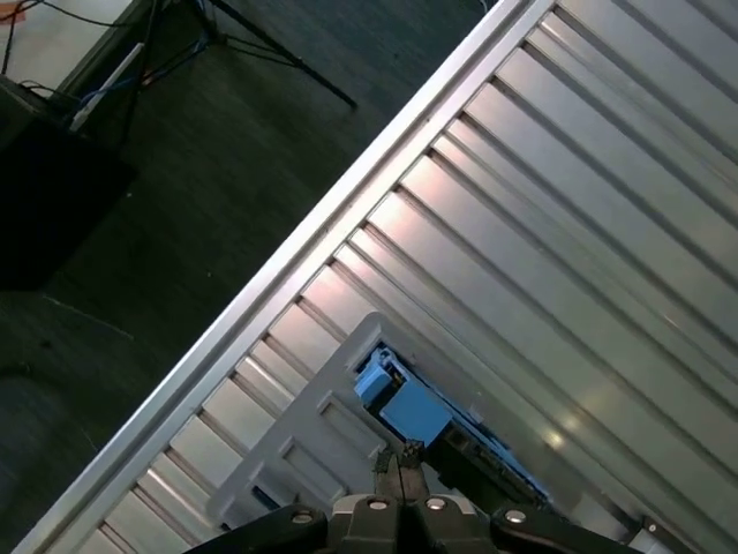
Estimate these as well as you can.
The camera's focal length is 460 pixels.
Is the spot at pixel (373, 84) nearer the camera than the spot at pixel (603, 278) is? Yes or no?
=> No.
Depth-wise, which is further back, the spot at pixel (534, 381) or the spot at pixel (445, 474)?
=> The spot at pixel (534, 381).
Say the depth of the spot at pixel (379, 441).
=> 342 millimetres.
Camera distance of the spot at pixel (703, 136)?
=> 364 millimetres.
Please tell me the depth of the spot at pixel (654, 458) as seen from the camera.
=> 355 millimetres.
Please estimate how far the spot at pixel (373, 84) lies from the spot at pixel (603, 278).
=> 1018 millimetres.
